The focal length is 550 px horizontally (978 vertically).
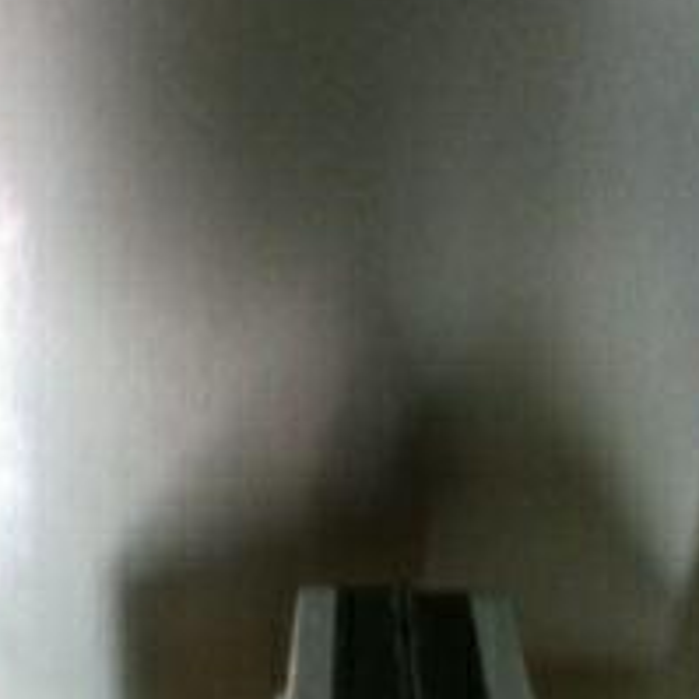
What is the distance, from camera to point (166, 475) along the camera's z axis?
0.289 feet

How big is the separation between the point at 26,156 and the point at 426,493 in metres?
0.063

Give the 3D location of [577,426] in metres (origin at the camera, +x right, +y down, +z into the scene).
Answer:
(0.035, 0.007, 0.086)

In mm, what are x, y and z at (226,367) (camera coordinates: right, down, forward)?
(-18, 1, 83)

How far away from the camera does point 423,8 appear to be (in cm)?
6.8

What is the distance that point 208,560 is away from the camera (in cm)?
9.3

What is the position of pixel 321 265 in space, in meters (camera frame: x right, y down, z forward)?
(-0.004, -0.007, 0.078)

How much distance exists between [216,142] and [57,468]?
4.1 cm

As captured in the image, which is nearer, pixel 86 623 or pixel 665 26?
pixel 665 26

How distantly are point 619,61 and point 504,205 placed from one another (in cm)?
1.7

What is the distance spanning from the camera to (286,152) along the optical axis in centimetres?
7.3

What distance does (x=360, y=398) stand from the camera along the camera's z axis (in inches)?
3.32

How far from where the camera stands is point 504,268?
0.256 feet

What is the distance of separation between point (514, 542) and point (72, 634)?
0.250 ft

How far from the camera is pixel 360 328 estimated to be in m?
0.081

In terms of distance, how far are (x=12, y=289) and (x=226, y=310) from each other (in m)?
0.030

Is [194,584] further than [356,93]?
Yes

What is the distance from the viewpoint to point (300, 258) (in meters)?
0.077

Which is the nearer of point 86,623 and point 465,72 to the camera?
point 465,72

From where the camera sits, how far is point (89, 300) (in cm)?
7.9
